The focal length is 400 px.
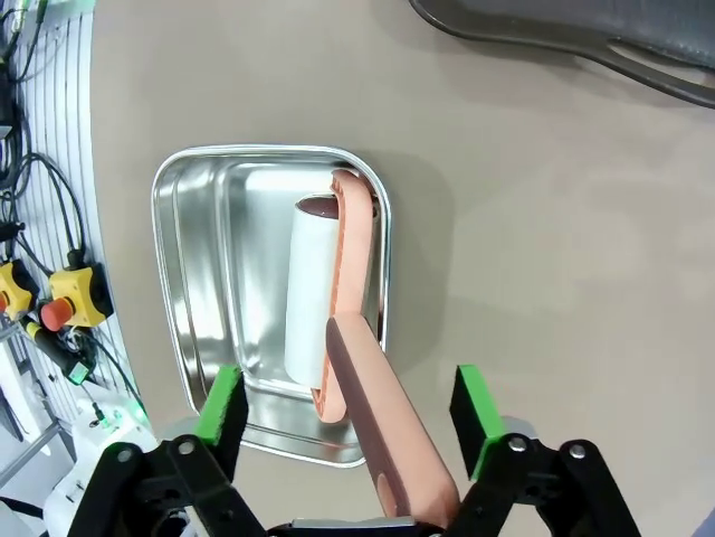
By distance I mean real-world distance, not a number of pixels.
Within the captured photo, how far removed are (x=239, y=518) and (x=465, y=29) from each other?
0.197 metres

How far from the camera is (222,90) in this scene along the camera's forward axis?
0.730 ft

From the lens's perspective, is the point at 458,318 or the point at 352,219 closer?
the point at 352,219

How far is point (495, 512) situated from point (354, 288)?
0.123 meters

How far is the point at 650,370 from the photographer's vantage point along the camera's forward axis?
0.707 feet

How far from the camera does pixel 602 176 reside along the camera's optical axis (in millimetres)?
188

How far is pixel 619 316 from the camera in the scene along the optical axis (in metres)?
0.210

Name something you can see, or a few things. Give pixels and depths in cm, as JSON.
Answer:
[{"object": "steel pan", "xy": [202, 257], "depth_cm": 24.3}, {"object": "white roller", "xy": [314, 291], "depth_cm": 20.0}]

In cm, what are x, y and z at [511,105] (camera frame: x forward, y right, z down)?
(18.9, 7.9, -8.9)

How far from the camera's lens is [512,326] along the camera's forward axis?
0.231m

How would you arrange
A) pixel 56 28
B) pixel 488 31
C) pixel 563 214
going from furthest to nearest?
1. pixel 56 28
2. pixel 563 214
3. pixel 488 31

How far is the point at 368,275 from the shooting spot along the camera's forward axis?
0.617 ft

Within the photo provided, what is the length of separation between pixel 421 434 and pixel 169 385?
0.283 meters

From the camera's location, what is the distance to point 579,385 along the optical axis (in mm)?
233

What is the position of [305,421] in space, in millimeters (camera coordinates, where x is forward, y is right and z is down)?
(259, -35, 97)

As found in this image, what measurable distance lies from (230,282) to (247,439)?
0.104m

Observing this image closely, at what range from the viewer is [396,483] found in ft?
0.351

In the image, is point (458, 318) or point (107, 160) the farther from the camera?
point (107, 160)
